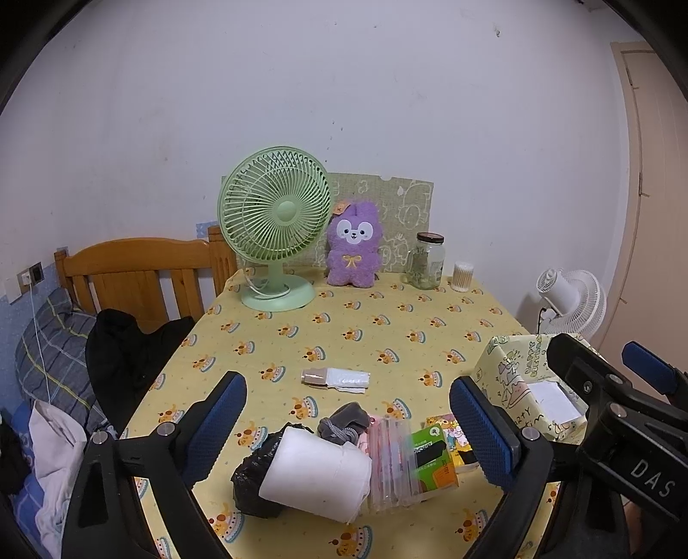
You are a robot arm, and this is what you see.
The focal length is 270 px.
As seen in the photo, which lies farther from the camera: pixel <342, 219> or pixel <286, 204>? Tell me briefly.
Pixel <342, 219> is deeper.

As seen in the photo, which lies farther from the camera: pixel <315, 165> or pixel <296, 500>? Tell me briefly.
Pixel <315, 165> is deeper.

What's the depth to pixel <404, 154> (mm)? Tell me briefly.
The depth is 626 millimeters.

How far from pixel <296, 500> is pixel <286, 204> (mm)? Tell me briefly.
Somewhere around 406 millimeters.

What depth does the camera see pixel <382, 183> at (mm)? Tell me briefly.
Roughly 661 millimeters from the viewpoint.

Please tell me the depth of pixel <182, 284> as seen from the camera. (in mm) Tell me briefly.
718 millimeters or so.

Can you estimate how far pixel <182, 284> is from pixel <404, 154> (mm)? Tell me briefly.
Approximately 759 millimeters.

Kindly provide the distance between pixel <342, 219> and pixel <315, 165>. (in mm) Tell me briefly.
Roughly 227 millimeters.

